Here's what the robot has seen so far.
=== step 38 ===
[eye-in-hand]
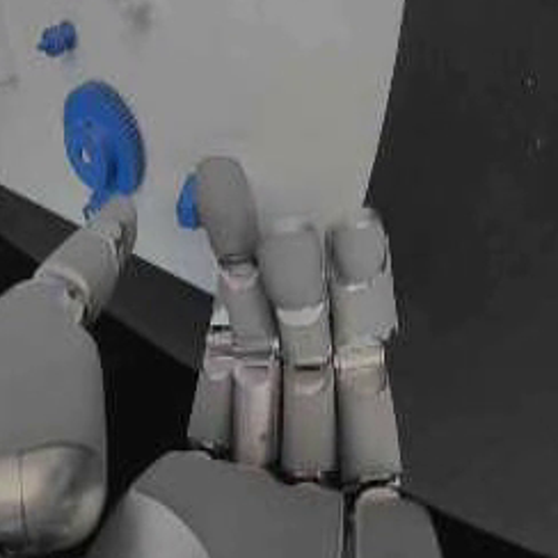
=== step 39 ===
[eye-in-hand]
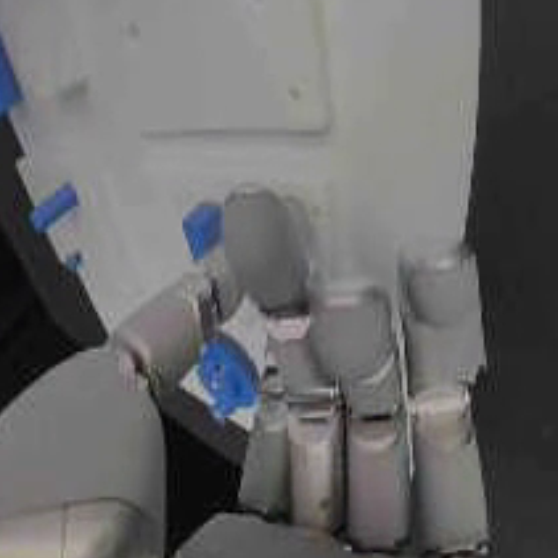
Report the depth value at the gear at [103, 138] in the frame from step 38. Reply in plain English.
It's 5.4 inches away.

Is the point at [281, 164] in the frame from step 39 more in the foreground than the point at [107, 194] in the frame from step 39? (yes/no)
yes

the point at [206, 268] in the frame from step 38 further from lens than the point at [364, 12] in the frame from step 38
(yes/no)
yes

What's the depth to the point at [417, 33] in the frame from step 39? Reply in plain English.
Somewhere near 3.6 inches.

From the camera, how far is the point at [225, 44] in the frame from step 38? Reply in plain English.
4.3 inches.

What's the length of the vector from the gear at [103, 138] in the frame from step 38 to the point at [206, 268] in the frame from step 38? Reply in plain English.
Roughly 3.5 inches in a straight line.

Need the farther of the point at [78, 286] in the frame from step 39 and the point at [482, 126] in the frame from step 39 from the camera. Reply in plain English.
The point at [78, 286] in the frame from step 39 is further.

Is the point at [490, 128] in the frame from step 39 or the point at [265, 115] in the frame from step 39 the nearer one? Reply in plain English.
It looks like the point at [490, 128] in the frame from step 39 is nearer.

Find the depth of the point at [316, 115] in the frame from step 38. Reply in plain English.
Somewhere near 4.6 inches.

